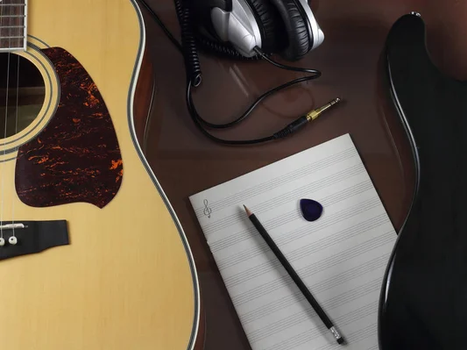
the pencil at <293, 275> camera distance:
94.1 cm
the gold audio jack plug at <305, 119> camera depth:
101.1 cm
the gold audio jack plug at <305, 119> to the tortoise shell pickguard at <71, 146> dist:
28.1 cm
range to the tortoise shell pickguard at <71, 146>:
88.2 cm
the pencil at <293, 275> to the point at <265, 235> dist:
5.5 cm
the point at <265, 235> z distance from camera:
95.5 cm
